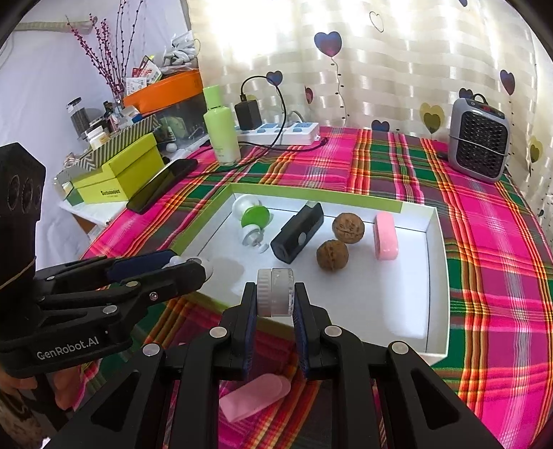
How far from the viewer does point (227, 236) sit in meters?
0.25

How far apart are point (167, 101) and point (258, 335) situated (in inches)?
22.57

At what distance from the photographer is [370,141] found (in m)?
0.39

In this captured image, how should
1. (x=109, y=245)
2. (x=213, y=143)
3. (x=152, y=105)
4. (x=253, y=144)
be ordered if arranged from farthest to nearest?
1. (x=152, y=105)
2. (x=253, y=144)
3. (x=213, y=143)
4. (x=109, y=245)

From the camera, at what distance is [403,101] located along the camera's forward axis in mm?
389

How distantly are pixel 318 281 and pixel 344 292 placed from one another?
0.03 m

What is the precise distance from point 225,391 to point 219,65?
688 millimetres

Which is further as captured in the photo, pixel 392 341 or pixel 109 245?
pixel 109 245

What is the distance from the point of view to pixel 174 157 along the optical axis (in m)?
0.52

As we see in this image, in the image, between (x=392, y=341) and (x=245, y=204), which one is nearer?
(x=392, y=341)

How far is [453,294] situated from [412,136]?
1.413ft

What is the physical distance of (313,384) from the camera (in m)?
0.12

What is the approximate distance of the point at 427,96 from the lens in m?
0.35

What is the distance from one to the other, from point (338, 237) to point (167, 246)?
0.21 metres

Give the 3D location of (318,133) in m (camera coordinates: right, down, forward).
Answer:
(0.090, -0.194, 0.437)

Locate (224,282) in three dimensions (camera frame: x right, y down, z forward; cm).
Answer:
(-5.0, 5.5, 20.2)

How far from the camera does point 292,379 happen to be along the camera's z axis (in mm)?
127

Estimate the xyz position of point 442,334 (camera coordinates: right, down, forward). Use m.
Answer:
(0.111, 0.071, 0.101)

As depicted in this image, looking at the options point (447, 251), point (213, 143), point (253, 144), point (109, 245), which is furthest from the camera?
point (253, 144)

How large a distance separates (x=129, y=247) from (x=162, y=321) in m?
0.15

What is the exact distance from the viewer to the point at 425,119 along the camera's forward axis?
1.287ft

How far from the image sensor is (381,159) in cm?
33.1

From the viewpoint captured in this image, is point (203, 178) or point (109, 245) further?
point (203, 178)
